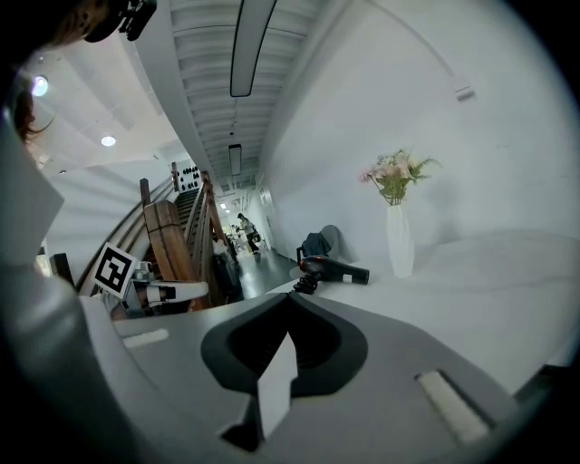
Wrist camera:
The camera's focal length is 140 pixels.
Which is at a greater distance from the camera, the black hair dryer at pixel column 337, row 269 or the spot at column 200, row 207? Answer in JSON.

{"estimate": "spot at column 200, row 207"}

